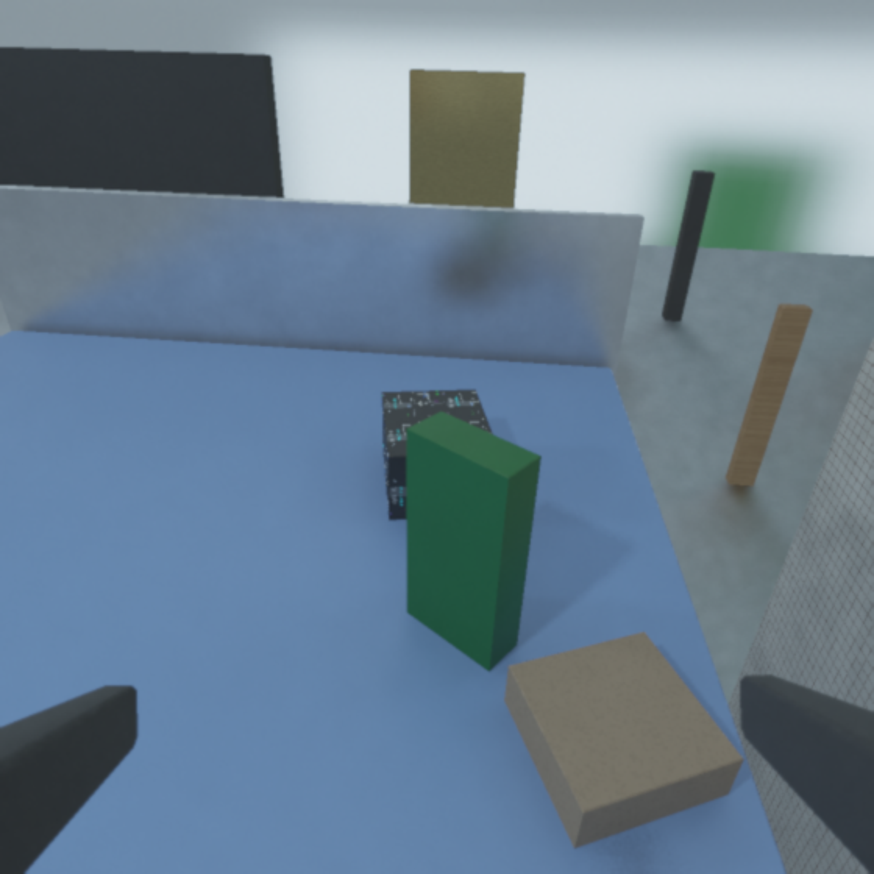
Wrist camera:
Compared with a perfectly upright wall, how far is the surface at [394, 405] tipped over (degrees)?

About 90 deg.

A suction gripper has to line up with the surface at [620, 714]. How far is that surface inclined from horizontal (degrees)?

About 0 deg.

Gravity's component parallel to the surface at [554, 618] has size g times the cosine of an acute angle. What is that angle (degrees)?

About 90 deg.

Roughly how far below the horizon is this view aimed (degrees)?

About 30 deg.

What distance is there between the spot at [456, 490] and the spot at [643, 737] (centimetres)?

About 17.1 centimeters.

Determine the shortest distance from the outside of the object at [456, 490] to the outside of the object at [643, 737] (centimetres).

About 2.3 centimeters.

